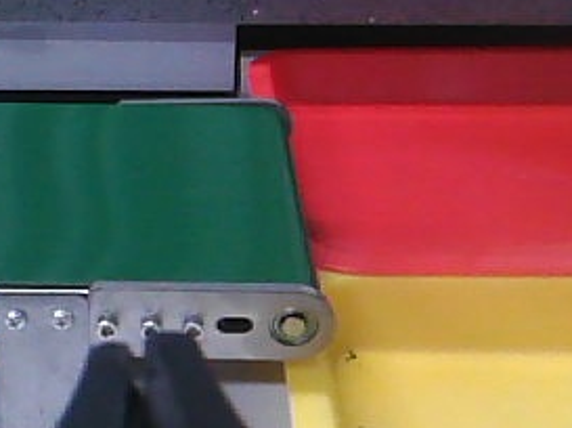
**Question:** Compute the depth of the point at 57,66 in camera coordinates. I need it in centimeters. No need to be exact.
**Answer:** Around 63 cm.

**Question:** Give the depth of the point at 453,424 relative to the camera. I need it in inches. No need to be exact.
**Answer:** About 16 in from the camera.

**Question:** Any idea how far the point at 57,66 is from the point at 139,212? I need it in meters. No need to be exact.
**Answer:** roughly 0.27 m

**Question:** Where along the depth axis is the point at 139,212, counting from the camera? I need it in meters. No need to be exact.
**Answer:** Roughly 0.39 m.

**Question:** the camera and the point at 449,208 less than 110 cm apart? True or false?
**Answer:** true

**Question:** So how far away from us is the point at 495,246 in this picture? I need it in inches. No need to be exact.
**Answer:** Looks like 20 in.

